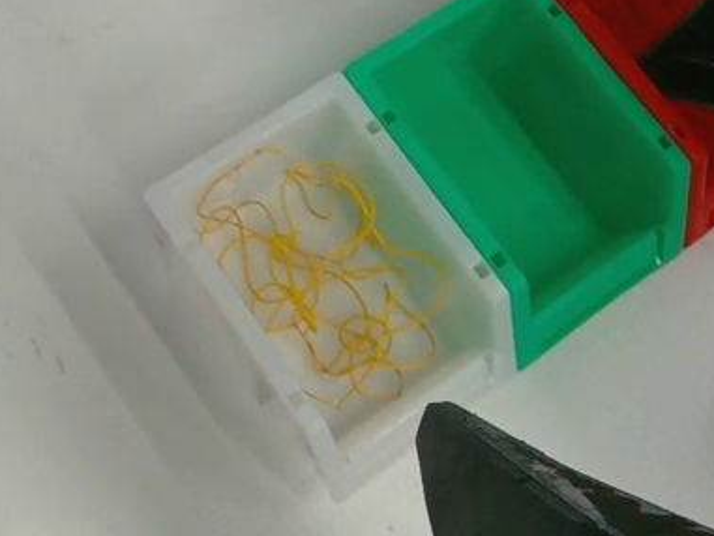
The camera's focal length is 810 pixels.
Estimate, in the real 3D scene, the distance from point (27, 12) to point (27, 162).
=> 9.9 cm
What depth would a depth sensor at the camera report for point (218, 14)?
=> 50.6 cm
Say the depth of point (27, 162).
=> 45.5 cm
